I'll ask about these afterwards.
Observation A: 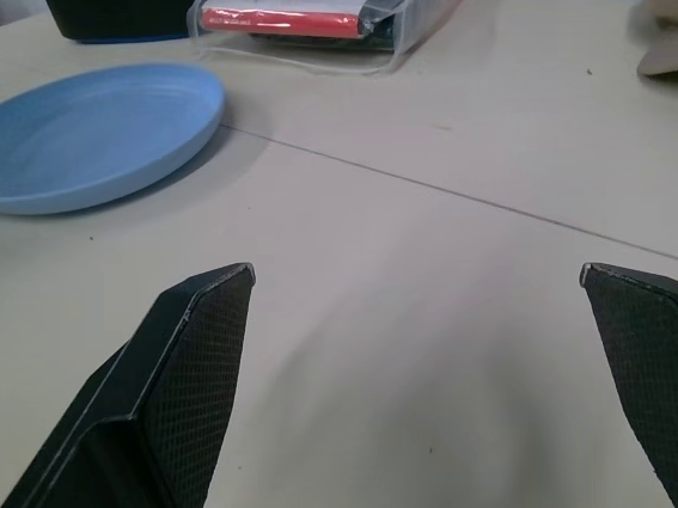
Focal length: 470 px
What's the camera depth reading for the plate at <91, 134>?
366 mm.
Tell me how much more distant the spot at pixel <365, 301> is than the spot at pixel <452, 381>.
37 mm.
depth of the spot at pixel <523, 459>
150 mm.
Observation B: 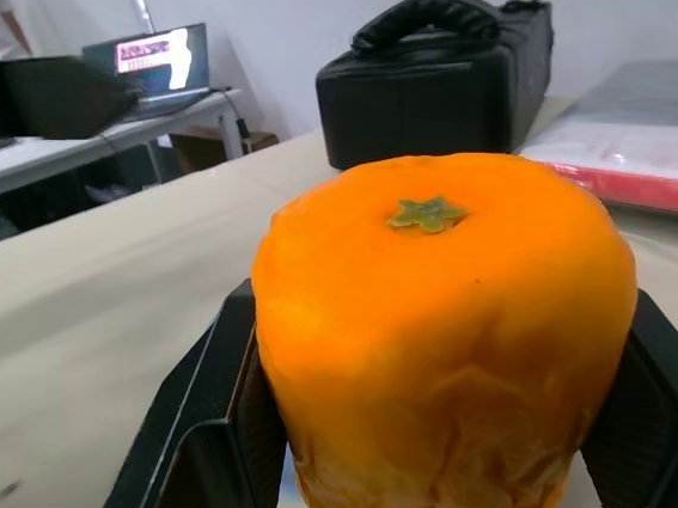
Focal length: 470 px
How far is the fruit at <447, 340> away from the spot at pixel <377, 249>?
15 mm.
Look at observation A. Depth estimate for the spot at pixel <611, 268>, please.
94 mm.
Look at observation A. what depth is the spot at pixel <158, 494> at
62 mm.
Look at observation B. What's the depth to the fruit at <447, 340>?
53 mm.
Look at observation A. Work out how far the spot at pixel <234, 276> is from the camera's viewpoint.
89 mm.
